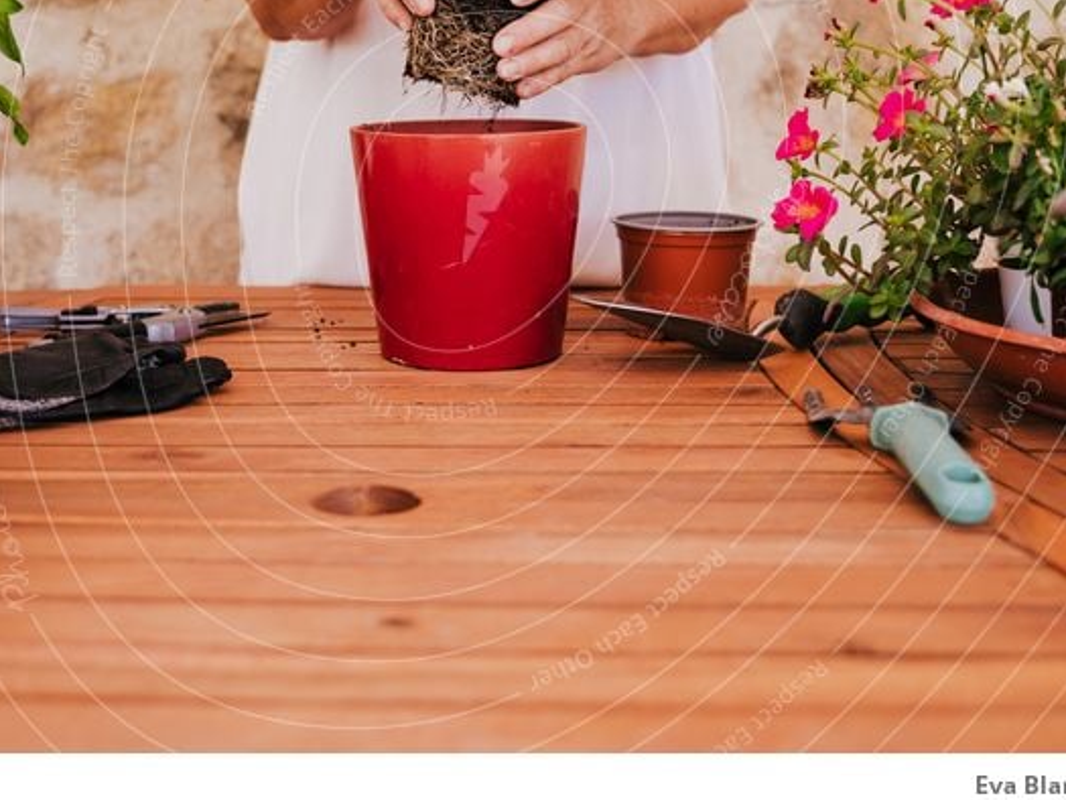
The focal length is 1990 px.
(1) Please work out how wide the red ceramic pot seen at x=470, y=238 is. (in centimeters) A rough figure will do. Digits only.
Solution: 17
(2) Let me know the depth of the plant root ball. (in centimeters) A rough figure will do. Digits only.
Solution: 146
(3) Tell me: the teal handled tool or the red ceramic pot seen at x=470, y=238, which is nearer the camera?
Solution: teal handled tool
